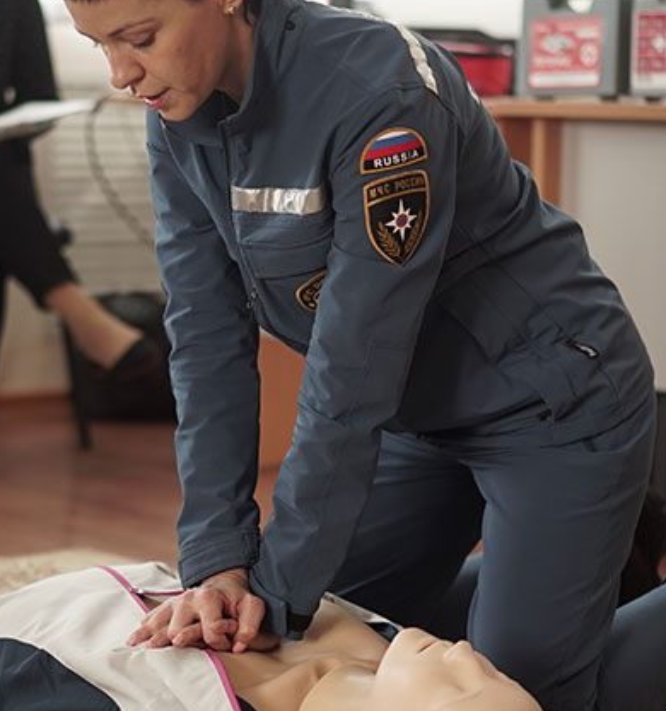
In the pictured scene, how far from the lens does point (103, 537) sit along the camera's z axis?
2.65 metres

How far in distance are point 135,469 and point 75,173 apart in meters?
0.99

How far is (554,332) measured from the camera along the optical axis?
4.94 feet

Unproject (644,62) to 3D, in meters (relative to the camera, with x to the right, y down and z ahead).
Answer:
(0.50, -0.47, 2.55)

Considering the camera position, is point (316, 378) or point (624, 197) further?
point (624, 197)

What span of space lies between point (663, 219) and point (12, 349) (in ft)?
6.30

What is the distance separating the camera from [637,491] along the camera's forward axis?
1545 millimetres

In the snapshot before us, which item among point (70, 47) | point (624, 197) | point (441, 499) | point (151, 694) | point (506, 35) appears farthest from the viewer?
point (70, 47)

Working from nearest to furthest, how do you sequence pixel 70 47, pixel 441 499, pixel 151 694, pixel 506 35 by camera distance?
pixel 151 694 → pixel 441 499 → pixel 506 35 → pixel 70 47

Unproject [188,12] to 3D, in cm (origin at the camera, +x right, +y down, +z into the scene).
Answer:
(-12, -28, 131)

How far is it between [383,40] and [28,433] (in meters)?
2.37

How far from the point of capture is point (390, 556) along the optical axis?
1715 millimetres

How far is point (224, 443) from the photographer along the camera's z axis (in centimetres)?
156

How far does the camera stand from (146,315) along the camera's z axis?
3.68 m

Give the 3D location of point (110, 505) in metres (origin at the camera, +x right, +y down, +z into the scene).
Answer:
(-0.41, 0.27, 2.90)

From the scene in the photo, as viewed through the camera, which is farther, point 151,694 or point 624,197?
point 624,197

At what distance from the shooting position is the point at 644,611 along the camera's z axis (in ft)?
5.46

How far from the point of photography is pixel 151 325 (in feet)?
12.0

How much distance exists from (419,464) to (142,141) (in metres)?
2.50

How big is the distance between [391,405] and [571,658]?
315mm

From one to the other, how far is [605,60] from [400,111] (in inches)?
53.3

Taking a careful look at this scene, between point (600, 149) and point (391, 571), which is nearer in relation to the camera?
point (391, 571)

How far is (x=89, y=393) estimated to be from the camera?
3.78 meters
